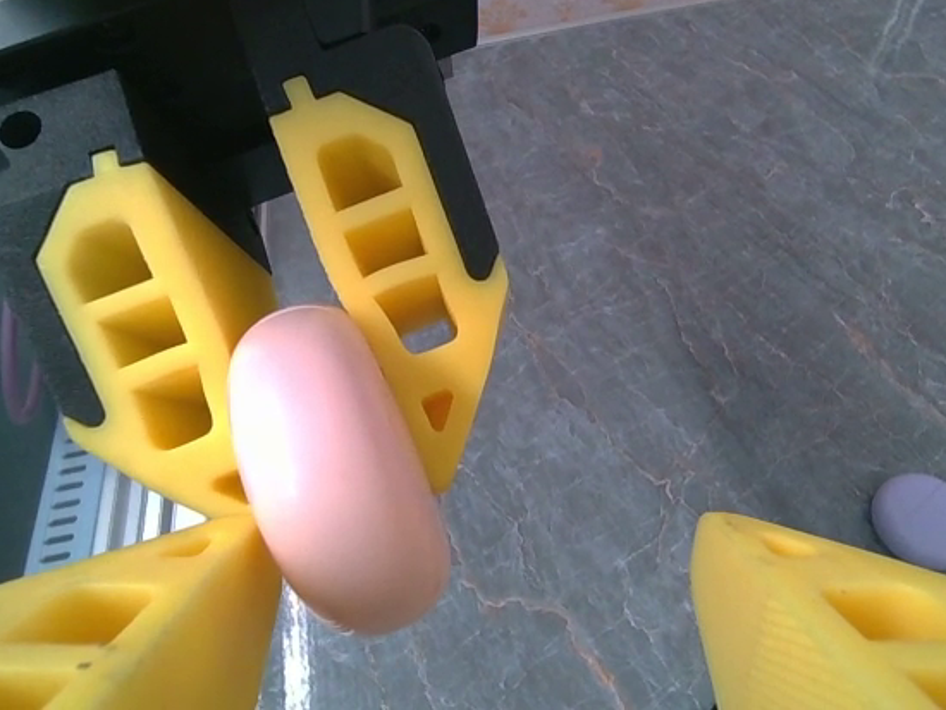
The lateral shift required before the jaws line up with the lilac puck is 22.8 cm right.
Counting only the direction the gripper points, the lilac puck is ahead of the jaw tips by 19.2 cm.
